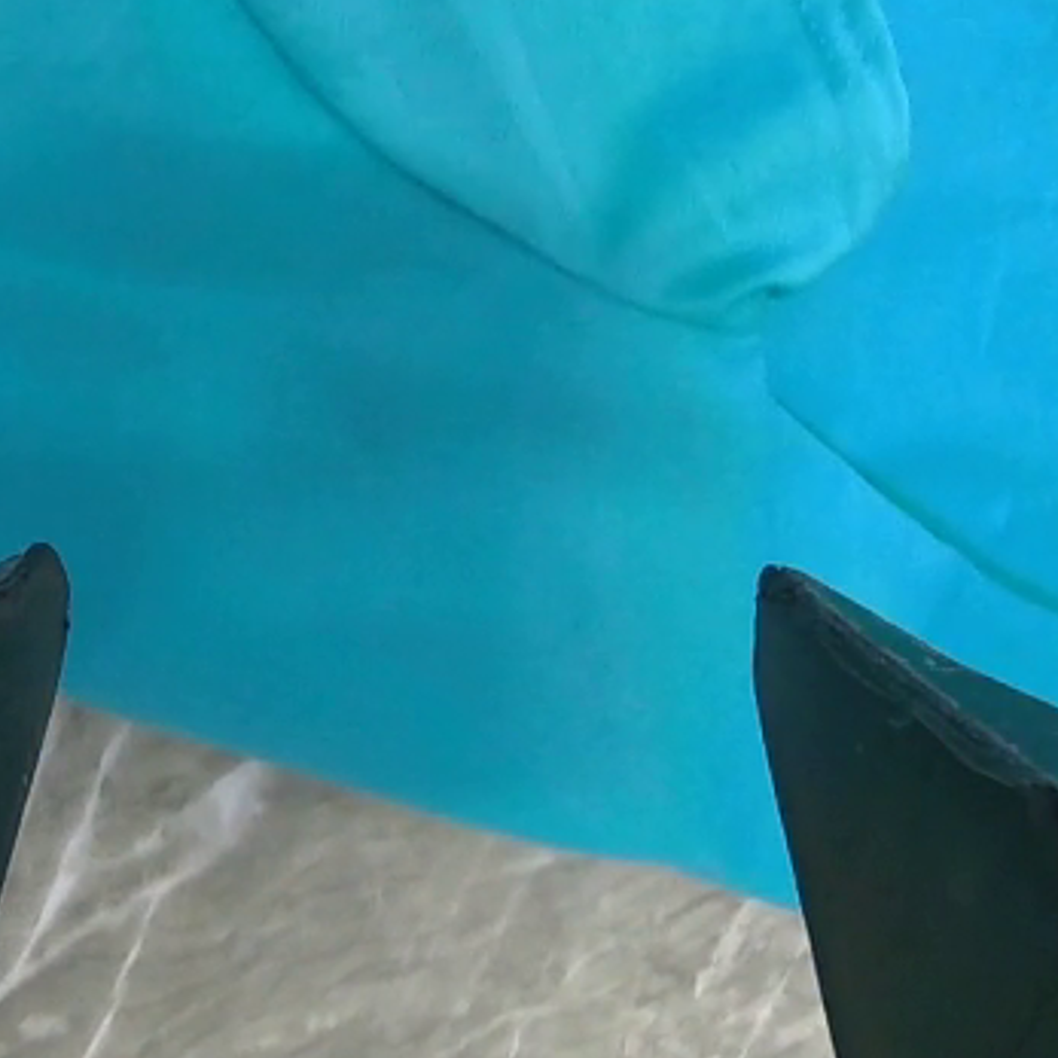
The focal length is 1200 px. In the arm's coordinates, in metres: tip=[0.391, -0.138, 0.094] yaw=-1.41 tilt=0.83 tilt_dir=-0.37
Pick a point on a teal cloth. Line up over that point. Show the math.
Teal cloth: pixel (285, 163)
Going straight down, the gripper lands at: (216, 471)
Gap right in the image ≈ 0.013 m
Gap up in the image ≈ 0.055 m
Image right, in the arm's axes = (cos(yaw), sin(yaw)) = (cos(-1.41), sin(-1.41)) = (0.160, -0.987)
Image up, in the arm's axes = (-sin(yaw), cos(yaw)) = (0.987, 0.160)
Move = gap right × image right + gap up × image up = 0.013 × (0.160, -0.987) + 0.055 × (0.987, 0.160) = (0.056, -0.004) m
Target = tip + move = (0.391, -0.138) + (0.056, -0.004) = (0.447, -0.142) m
Distance to move = √(0.056² + (-0.004)²) = 0.056 m
Already lined up (within 0.02 m)? 0.056 ≥ 0.02, so no
